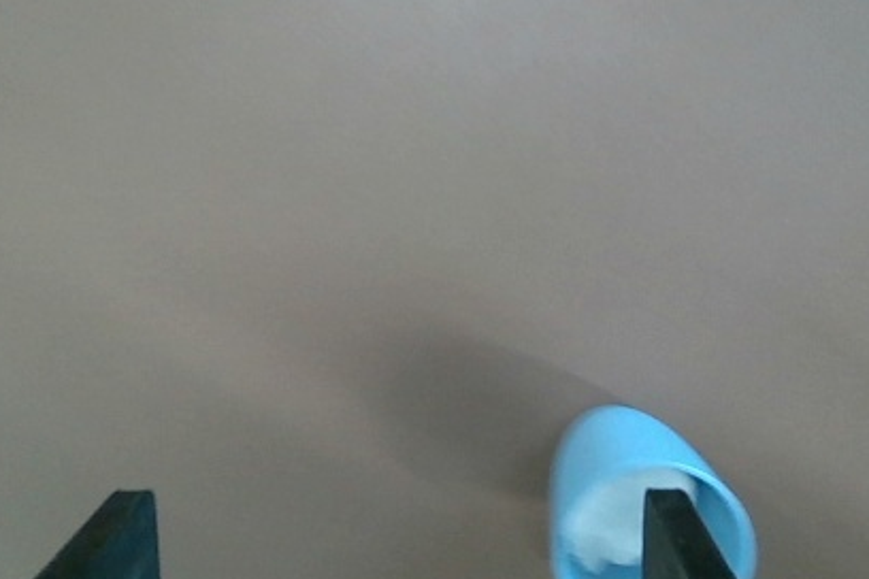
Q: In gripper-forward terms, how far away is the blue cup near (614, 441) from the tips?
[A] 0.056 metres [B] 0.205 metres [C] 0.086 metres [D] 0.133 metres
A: [B] 0.205 metres
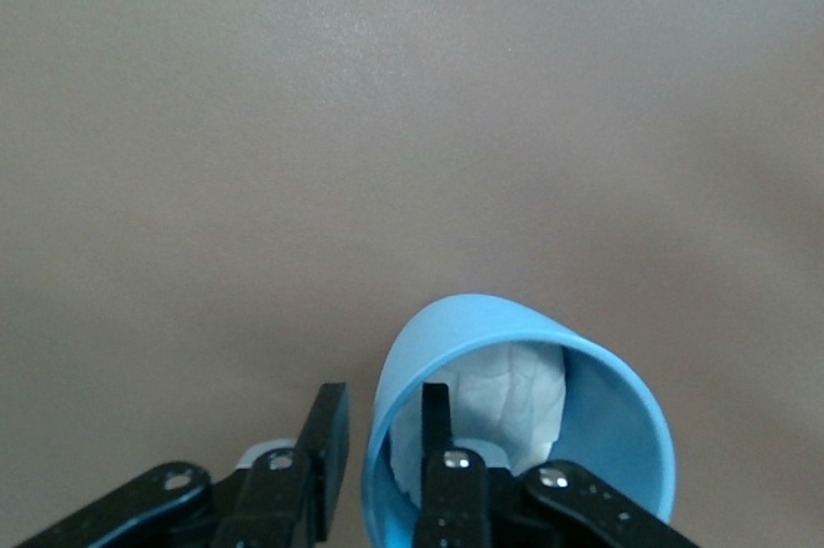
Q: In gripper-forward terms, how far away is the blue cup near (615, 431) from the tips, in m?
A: 0.011 metres.
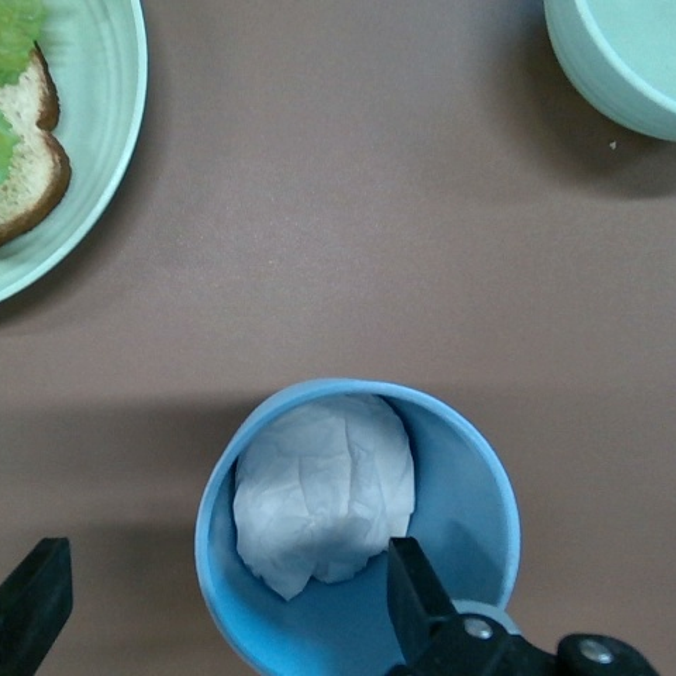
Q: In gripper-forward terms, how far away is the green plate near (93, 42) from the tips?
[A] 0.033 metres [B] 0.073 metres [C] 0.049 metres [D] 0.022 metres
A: [B] 0.073 metres
